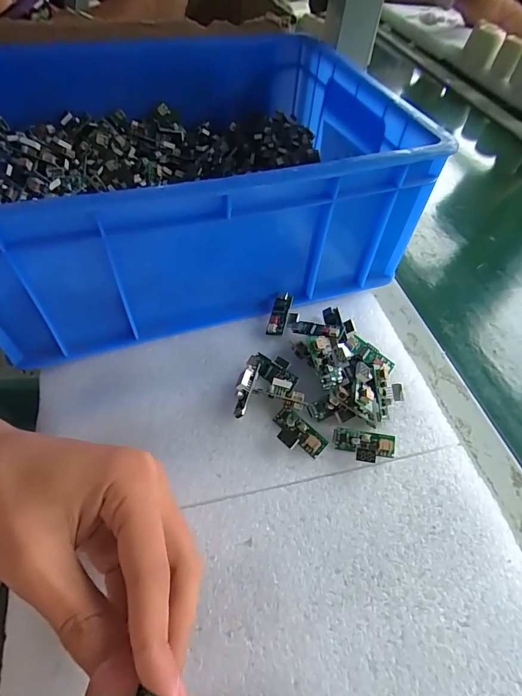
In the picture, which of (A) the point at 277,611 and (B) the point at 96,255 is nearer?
(A) the point at 277,611

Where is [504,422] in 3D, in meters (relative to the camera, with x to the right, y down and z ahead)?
(0.203, 0.062, 0.321)

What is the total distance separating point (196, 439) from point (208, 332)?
3.54 inches

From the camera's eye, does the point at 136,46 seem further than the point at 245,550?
Yes

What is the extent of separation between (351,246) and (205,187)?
0.156m

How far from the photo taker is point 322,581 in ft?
0.674

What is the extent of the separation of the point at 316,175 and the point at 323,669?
258 mm

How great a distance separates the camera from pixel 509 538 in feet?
0.738

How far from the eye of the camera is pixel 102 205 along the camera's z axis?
0.201 metres

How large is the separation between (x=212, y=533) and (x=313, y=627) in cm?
6.9

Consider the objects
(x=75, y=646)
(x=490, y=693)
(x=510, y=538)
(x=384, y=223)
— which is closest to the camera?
(x=75, y=646)

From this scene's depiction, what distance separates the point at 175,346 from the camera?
0.974 ft

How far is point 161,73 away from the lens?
36.2cm

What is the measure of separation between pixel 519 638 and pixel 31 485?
24.7 centimetres

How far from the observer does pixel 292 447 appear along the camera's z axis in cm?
24.5

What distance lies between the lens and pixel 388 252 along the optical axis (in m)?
0.331

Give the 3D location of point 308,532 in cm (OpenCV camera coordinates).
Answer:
(2.7, 10.5, 21.9)

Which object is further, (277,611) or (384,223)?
(384,223)

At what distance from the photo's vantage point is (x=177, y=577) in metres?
0.167

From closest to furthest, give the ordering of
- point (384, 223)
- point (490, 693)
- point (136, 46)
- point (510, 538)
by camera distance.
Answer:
point (490, 693), point (510, 538), point (384, 223), point (136, 46)

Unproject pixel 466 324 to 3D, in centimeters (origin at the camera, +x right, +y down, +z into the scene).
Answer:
(20.4, -2.3, 38.2)

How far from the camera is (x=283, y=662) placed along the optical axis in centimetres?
18.4

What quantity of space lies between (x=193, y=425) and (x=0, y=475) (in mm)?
115
